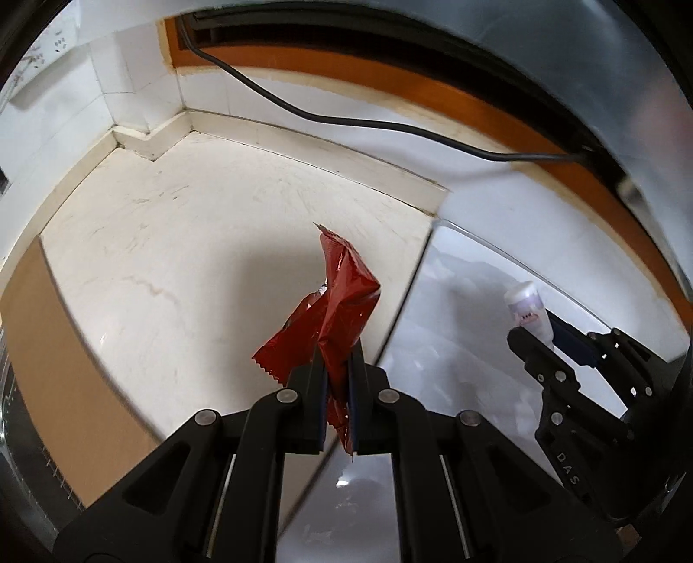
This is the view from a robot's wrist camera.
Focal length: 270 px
Which object has the greater depth, pixel (500, 231) or pixel (199, 403)?

Pixel (500, 231)

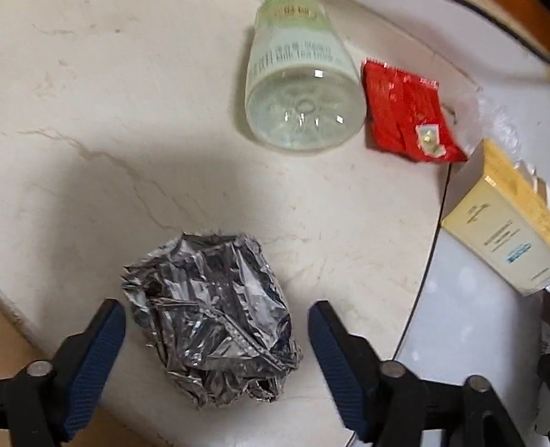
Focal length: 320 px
Which object has the greater depth, pixel (414, 231) or pixel (169, 308)?

Pixel (414, 231)

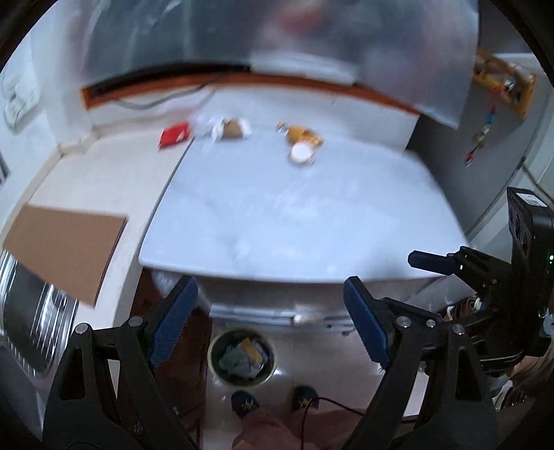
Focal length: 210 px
Which object has the greater depth, pixel (145, 74) or pixel (275, 287)?

Pixel (145, 74)

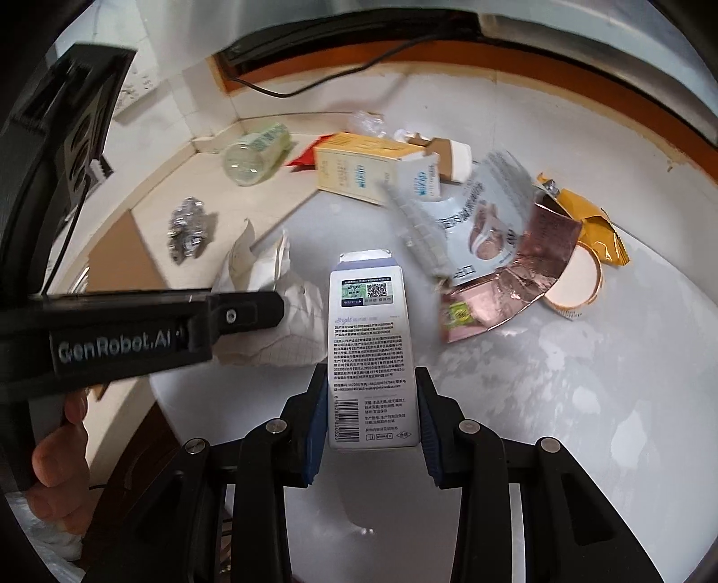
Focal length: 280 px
Which object has the greater depth, pixel (322, 245) or pixel (378, 311)?

Pixel (322, 245)

